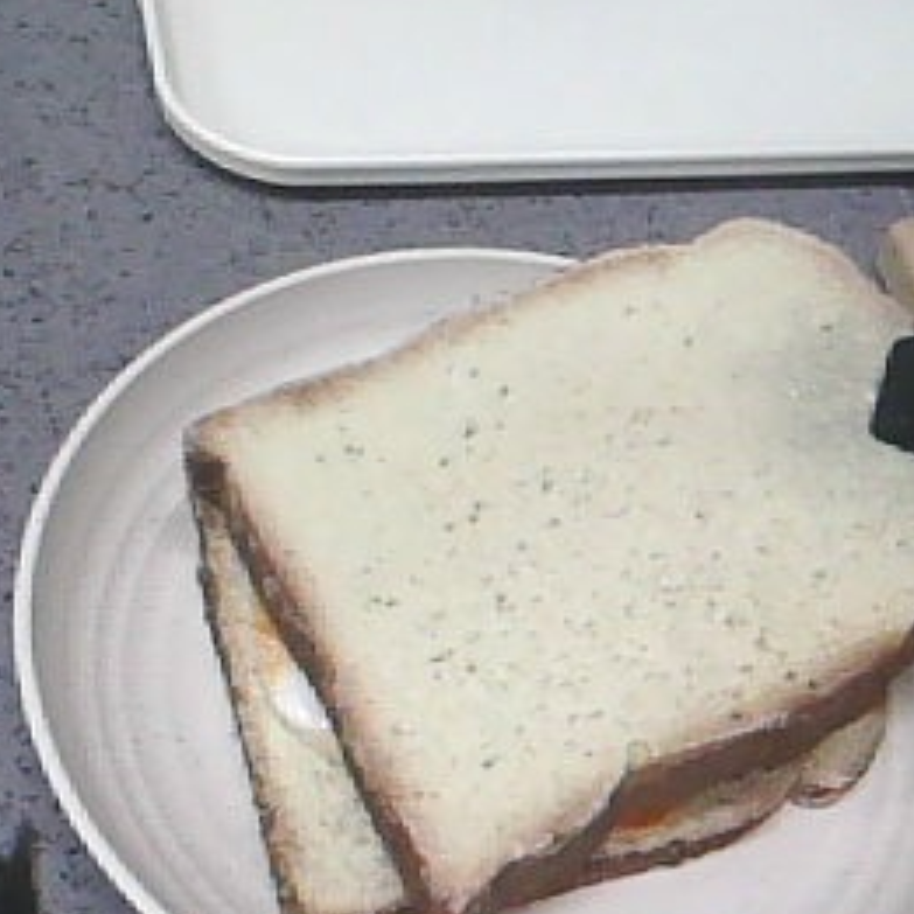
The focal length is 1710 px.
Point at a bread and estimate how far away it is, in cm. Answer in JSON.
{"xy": [586, 551], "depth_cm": 32.0}
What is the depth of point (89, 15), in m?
0.457
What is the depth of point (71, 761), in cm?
30.1
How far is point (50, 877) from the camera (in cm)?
31.1
